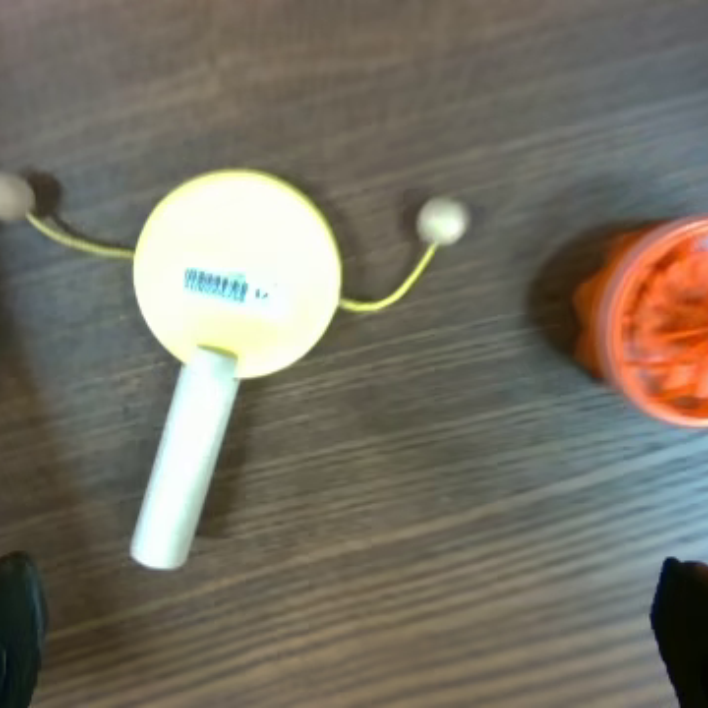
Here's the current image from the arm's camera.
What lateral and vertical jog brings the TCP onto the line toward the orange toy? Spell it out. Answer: eight centimetres to the right and two centimetres up
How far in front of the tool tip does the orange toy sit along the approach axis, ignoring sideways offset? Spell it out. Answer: seven centimetres
